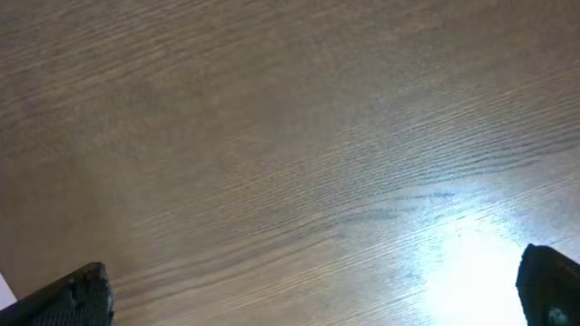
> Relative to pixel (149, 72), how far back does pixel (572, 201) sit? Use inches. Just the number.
1.9
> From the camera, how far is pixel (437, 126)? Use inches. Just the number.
11.7
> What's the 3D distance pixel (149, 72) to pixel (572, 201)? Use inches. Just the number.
14.0
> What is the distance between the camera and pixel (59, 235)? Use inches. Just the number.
11.6
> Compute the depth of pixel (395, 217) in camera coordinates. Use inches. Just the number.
12.3
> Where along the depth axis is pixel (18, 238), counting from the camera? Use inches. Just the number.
11.5
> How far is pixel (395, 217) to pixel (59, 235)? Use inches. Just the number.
10.3
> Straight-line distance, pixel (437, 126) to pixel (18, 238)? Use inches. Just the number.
13.1
